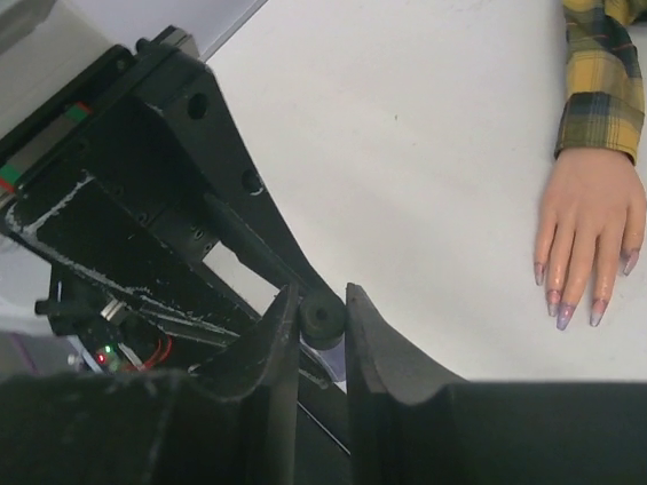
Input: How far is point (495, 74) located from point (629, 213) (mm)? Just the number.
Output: 217
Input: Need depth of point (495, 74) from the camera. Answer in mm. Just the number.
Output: 511
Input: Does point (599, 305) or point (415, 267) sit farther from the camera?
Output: point (415, 267)
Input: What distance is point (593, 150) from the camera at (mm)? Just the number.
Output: 410
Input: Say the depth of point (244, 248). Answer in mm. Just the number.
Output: 175
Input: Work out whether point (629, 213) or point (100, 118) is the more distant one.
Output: point (629, 213)
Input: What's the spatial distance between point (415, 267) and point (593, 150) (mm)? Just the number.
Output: 197
